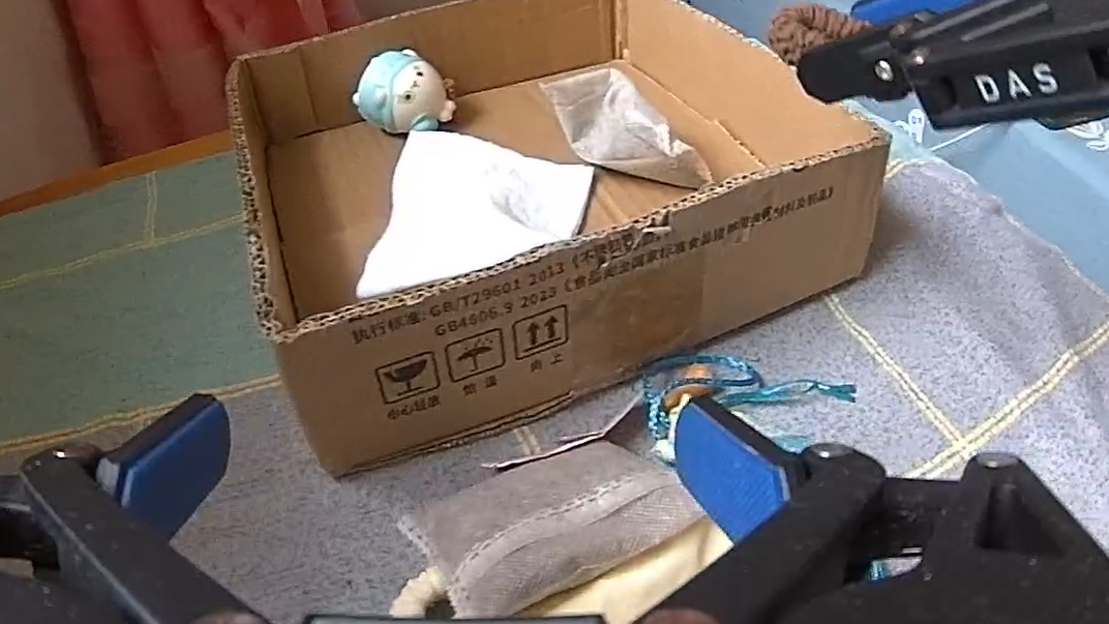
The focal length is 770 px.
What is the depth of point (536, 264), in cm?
24.2
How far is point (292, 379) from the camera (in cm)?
23.6
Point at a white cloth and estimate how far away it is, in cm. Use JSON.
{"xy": [470, 203], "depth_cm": 32.7}
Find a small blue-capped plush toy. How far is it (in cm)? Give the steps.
Position in the image: (400, 95)
Edge pixels: (365, 70), (448, 120)
Apparent size = √((448 - 365)² + (120 - 70)²) = 97 px
Actual size ≈ 5.4 cm
Depth = focal length × actual size / apparent size = 770 × 5.4 / 97 = 42.9 cm
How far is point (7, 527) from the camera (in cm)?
8.1
